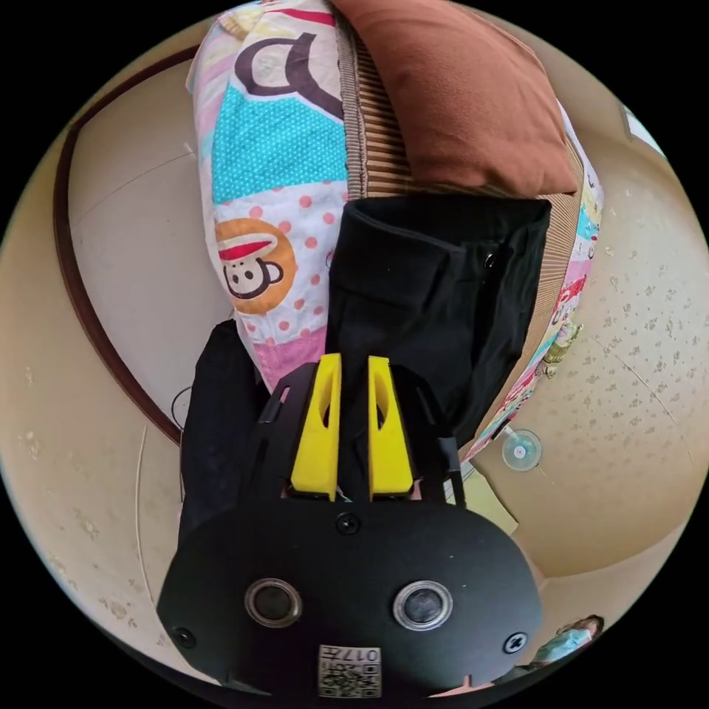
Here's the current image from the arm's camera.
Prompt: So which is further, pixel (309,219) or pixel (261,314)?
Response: pixel (261,314)

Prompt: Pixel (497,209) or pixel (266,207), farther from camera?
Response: pixel (497,209)

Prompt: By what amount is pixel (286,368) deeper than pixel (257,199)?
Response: roughly 105 millimetres

